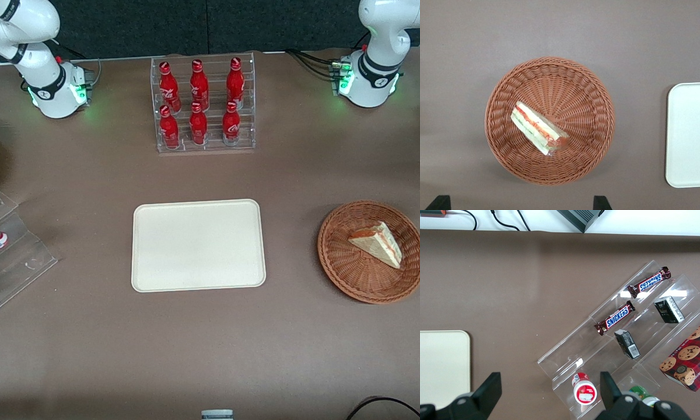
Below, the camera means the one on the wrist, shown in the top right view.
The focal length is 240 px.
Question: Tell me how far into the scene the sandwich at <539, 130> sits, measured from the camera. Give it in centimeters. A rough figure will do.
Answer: 50 centimeters

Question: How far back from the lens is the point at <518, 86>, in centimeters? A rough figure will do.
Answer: 57 centimeters

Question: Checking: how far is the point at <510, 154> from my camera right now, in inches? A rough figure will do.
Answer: 22 inches

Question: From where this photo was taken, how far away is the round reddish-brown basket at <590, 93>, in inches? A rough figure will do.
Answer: 23 inches

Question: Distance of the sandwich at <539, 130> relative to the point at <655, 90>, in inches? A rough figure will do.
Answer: 12 inches

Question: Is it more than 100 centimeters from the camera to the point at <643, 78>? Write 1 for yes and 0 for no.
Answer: 0

